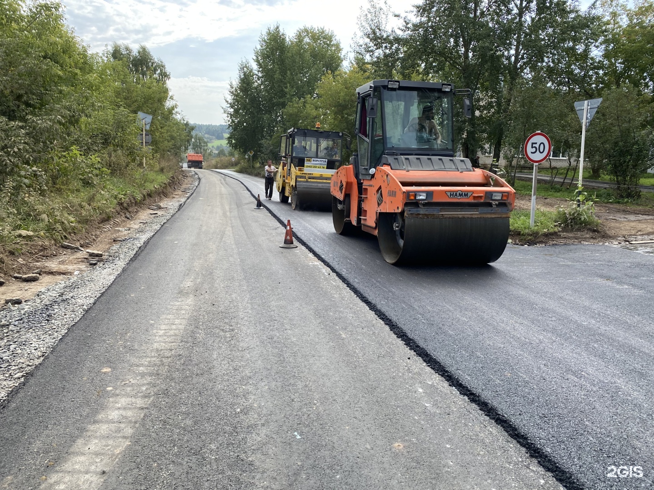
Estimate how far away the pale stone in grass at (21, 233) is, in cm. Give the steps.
Edge pixels: (12, 233), (34, 233)
Actual size ≈ 36.4 cm
Apparent size = 34 − 12 = 22 px
Focal length ≈ 500 px
Depth = focal length × actual size ÷ apparent size = 500 × 36.4 ÷ 22 = 827.3 cm
